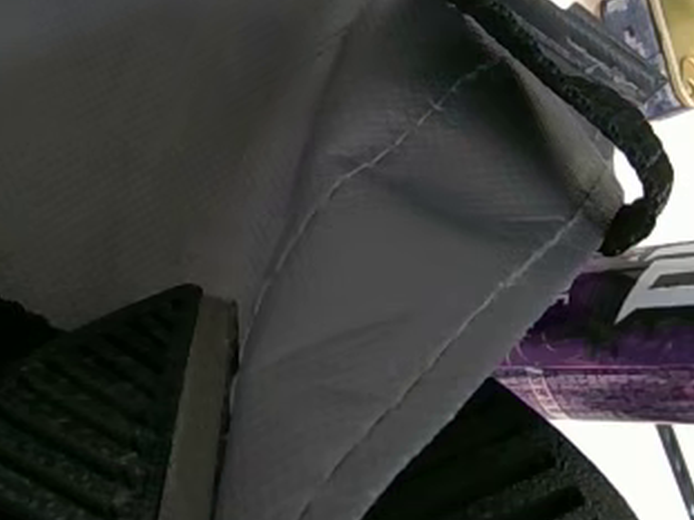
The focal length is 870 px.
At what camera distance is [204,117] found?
32.5cm

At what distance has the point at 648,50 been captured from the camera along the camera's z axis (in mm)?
606

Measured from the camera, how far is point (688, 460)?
60.4 centimetres

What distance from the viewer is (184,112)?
0.321 m
